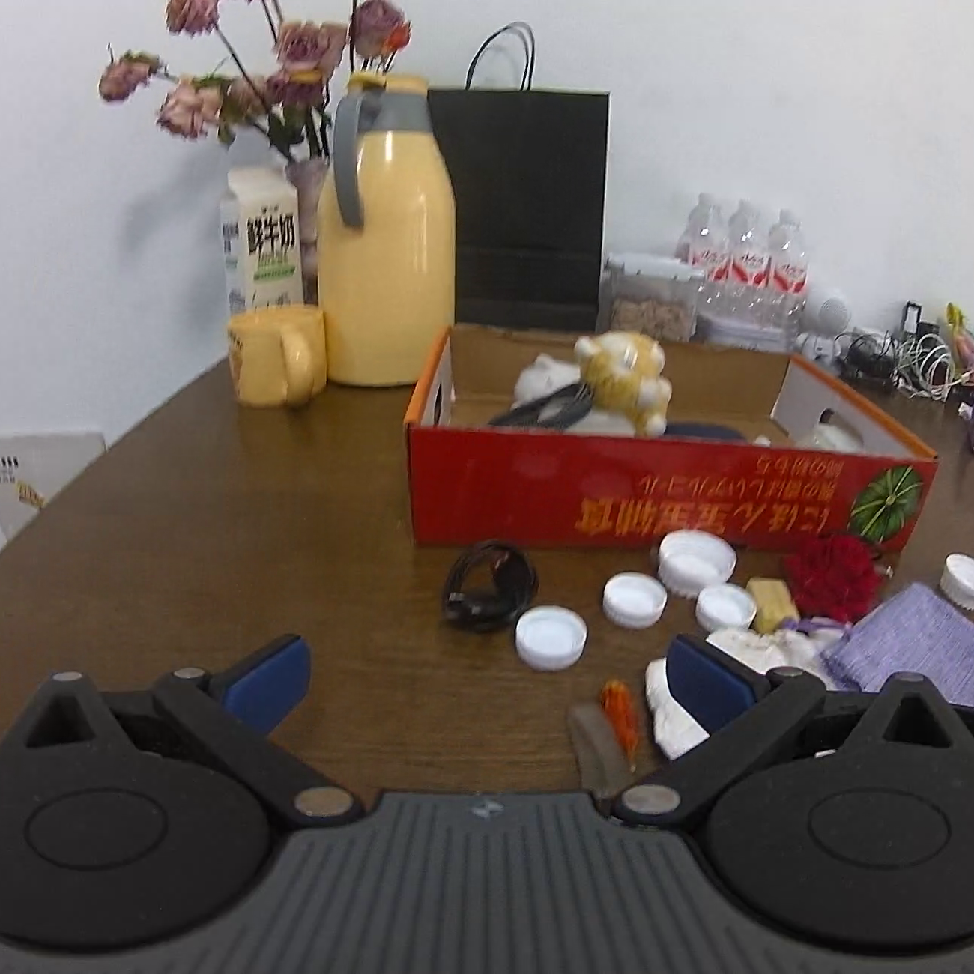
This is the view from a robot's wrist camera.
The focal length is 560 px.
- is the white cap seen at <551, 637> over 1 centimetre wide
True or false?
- True
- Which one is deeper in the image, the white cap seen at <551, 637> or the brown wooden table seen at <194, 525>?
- The brown wooden table lies farther out.
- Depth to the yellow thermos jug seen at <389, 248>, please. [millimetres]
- Close to 468 millimetres.
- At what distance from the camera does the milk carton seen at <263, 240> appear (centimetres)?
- 53 centimetres.
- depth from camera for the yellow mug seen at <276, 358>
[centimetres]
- Estimated at 46 centimetres.
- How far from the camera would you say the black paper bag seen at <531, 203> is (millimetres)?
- 572 millimetres.
